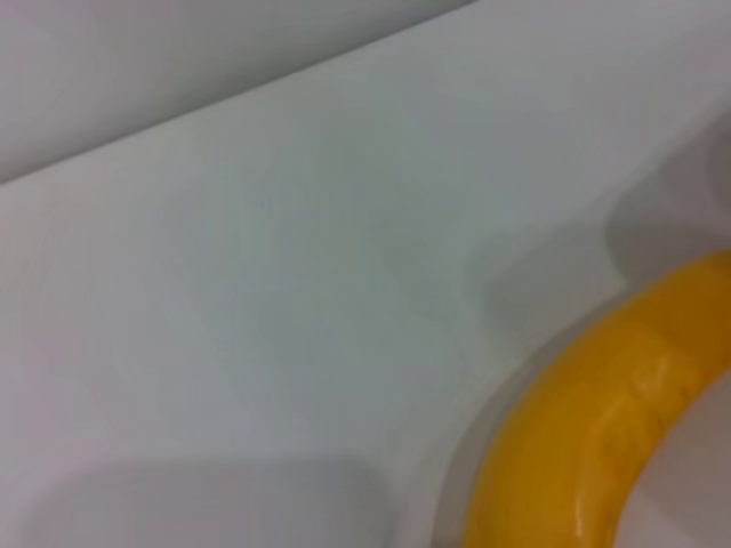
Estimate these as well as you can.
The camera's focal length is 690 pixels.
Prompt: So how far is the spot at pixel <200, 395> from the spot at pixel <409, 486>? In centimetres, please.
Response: 9.0

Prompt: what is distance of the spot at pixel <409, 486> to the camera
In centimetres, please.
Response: 26.2

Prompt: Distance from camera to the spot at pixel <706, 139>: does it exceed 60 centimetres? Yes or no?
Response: No.

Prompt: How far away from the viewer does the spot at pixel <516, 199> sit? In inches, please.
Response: 13.5

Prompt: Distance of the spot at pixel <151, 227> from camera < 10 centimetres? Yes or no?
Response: No.

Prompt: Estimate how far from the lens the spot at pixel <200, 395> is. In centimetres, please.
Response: 27.9

